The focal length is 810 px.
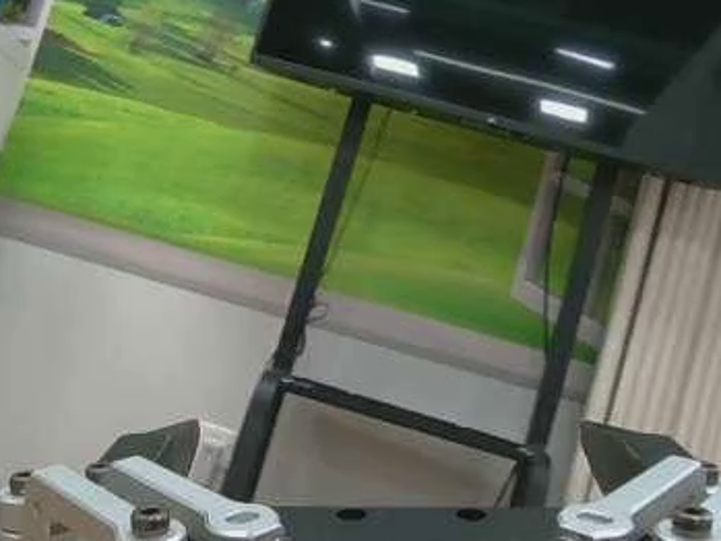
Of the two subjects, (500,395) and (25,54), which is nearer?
(25,54)

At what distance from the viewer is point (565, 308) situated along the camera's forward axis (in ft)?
5.214

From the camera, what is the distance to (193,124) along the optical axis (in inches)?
69.89

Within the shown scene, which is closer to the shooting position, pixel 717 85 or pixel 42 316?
pixel 717 85

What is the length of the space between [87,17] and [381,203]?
789 mm

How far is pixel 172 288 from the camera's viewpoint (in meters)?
1.746

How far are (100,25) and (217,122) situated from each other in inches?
14.00

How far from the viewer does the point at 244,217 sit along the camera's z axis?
5.760ft

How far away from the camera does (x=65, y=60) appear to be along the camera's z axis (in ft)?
5.888

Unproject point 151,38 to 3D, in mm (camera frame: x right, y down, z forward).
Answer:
(-470, -523, 1796)

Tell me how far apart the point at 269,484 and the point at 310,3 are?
984 millimetres

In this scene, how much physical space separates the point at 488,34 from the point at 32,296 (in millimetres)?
1107

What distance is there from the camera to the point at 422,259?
5.709 feet

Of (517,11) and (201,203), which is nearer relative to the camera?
(517,11)

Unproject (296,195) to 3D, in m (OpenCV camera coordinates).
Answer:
(-0.141, -0.164, 1.757)

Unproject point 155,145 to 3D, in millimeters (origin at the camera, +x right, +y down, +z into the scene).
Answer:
(-453, -276, 1774)

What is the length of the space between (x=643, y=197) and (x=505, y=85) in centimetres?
37.9

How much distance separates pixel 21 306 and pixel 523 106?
3.734 feet

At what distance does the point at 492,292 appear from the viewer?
68.16 inches

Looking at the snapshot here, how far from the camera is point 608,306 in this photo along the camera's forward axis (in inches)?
67.18

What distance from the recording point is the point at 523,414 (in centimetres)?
170.8
